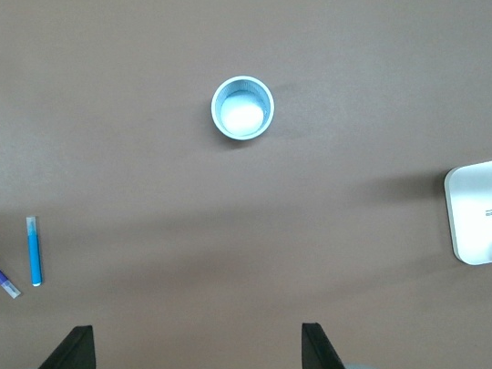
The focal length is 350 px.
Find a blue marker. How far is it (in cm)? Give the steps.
Location: (32, 228)
Endpoints: (30, 216), (37, 285)
Span in the image = sqrt((37 - 30)^2 + (285 - 216)^2) = 69 px
Real span ≈ 13.1 cm
Depth = focal length * real span / span in the image = 350 * 13.1 / 69 = 66.4 cm
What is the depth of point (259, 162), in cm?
60.8
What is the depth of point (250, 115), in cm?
59.5
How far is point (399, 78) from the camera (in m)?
0.573
